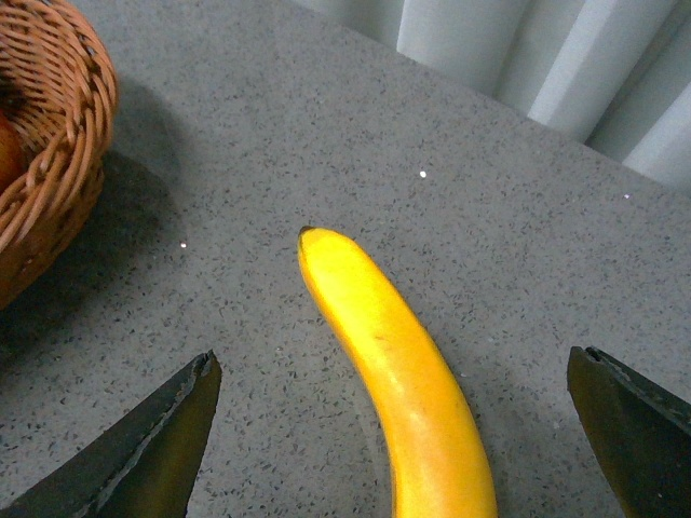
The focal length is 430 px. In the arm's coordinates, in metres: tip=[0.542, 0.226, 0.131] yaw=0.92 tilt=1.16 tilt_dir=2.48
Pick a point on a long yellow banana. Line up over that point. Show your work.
Long yellow banana: pixel (439, 468)
Where the gripper would land: (354, 456)
Error right in the picture ≈ 0.028 m
Error up in the picture ≈ -0.010 m
Picture right, in the arm's axes = (cos(yaw), sin(yaw)) = (cos(0.92), sin(0.92)) = (0.606, 0.796)
Picture up, in the arm's axes = (-sin(yaw), cos(yaw)) = (-0.796, 0.606)
Move = error right · picture right + error up · picture up = 0.028 · (0.606, 0.796) + (-0.010) · (-0.796, 0.606) = (0.025, 0.016) m
New position = tip + move = (0.542, 0.226) + (0.025, 0.016) = (0.567, 0.242) m
Distance to move = √(0.025² + 0.016²) = 0.030 m
Lined up before the move (within 0.02 m)? 0.030 ≥ 0.02, so no
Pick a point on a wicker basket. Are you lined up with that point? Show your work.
Wicker basket: pixel (58, 83)
Where the gripper would land: (354, 456)
Error right in the picture ≈ -0.176 m
Error up in the picture ≈ 0.189 m
Picture right, in the arm's axes = (cos(yaw), sin(yaw)) = (cos(0.92), sin(0.92)) = (0.606, 0.796)
Picture up, in the arm's axes = (-sin(yaw), cos(yaw)) = (-0.796, 0.606)
Move = error right · picture right + error up · picture up = -0.176 · (0.606, 0.796) + 0.189 · (-0.796, 0.606) = (-0.257, -0.026) m
New position = tip + move = (0.542, 0.226) + (-0.257, -0.026) = (0.285, 0.200) m
Distance to move = √((-0.257)² + (-0.026)²) = 0.258 m
Lined up (within 0.02 m)? 0.258 ≥ 0.02, so no
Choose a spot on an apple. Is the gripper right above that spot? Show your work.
Apple: pixel (11, 142)
Where the gripper would land: (354, 456)
Error right in the picture ≈ -0.169 m
Error up in the picture ≈ 0.125 m
Picture right, in the arm's axes = (cos(yaw), sin(yaw)) = (cos(0.92), sin(0.92)) = (0.606, 0.796)
Picture up, in the arm's axes = (-sin(yaw), cos(yaw)) = (-0.796, 0.606)
Move = error right · picture right + error up · picture up = -0.169 · (0.606, 0.796) + 0.125 · (-0.796, 0.606) = (-0.202, -0.059) m
New position = tip + move = (0.542, 0.226) + (-0.202, -0.059) = (0.340, 0.167) m
Distance to move = √((-0.202)² + (-0.059)²) = 0.210 m
Lined up (within 0.02 m)? 0.210 ≥ 0.02, so no
